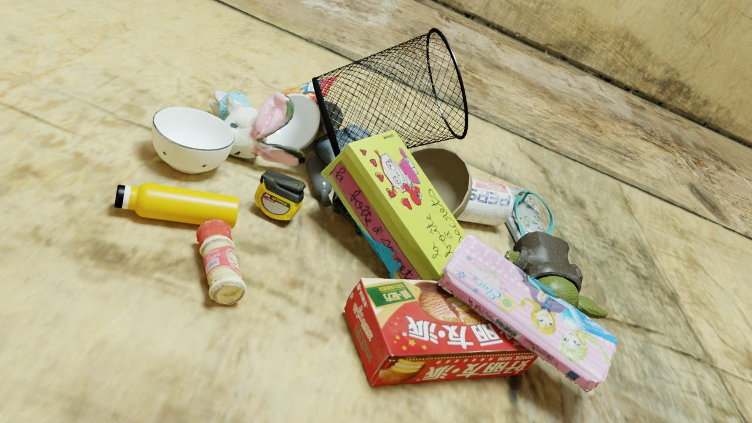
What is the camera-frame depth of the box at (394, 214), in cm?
77.5
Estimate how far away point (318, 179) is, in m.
0.85
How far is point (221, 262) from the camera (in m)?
0.61
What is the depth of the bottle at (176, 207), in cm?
68.1
